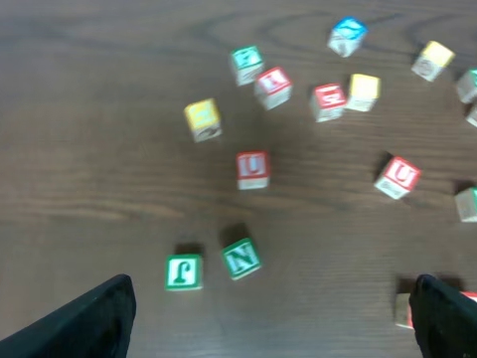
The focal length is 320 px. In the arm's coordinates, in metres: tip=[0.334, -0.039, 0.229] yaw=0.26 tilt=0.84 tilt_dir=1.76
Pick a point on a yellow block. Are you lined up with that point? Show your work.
Yellow block: at (436, 53)
Going straight down, the gripper lands at: (249, 304)
Error right in the picture ≈ 0.222 m
Error up in the picture ≈ 0.292 m
Picture right, in the arm's axes = (cos(yaw), sin(yaw)) = (cos(0.26), sin(0.26)) = (0.966, 0.257)
Picture up, in the arm's axes = (-sin(yaw), cos(yaw)) = (-0.257, 0.966)
Move = error right × picture right + error up × picture up = 0.222 × (0.966, 0.257) + 0.292 × (-0.257, 0.966) = (0.139, 0.339) m
Goal = tip + move = (0.334, -0.039) + (0.139, 0.339) = (0.473, 0.300) m
Length of the move = √(0.139² + 0.339²) = 0.366 m
Lined up (within 0.02 m)? 0.366 ≥ 0.02, so no
